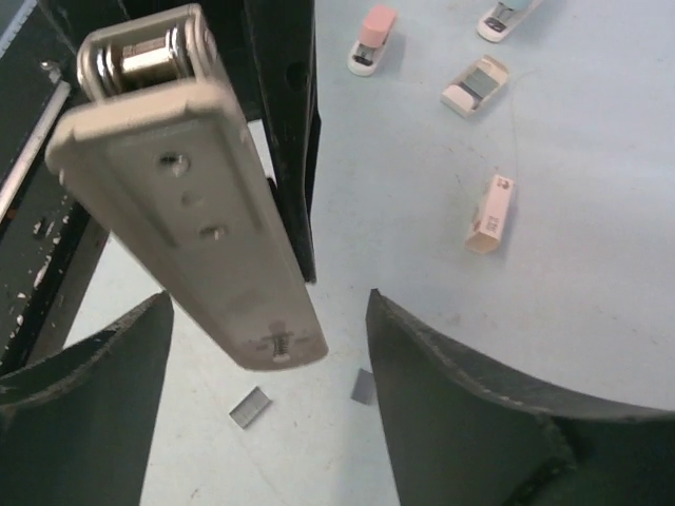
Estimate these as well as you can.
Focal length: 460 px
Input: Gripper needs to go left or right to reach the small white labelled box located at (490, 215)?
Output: Right
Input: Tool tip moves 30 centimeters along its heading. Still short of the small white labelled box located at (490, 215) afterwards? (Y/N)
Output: N
